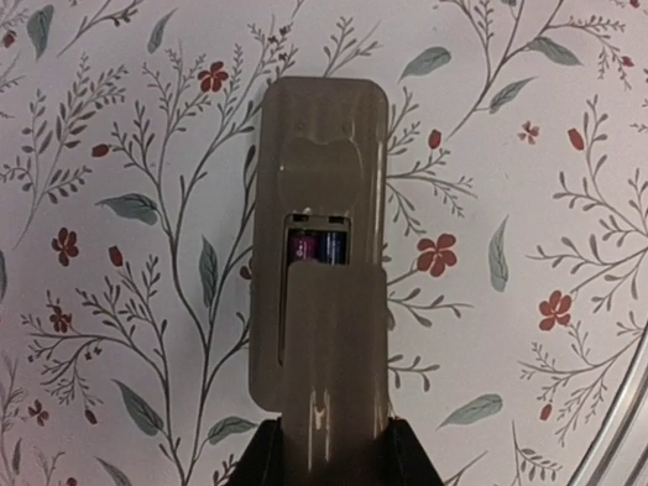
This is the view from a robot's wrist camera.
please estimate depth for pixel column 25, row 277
18 centimeters.

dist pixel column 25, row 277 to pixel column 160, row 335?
8 centimeters.

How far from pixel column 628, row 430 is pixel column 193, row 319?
23 centimeters.

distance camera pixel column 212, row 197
17 centimeters.

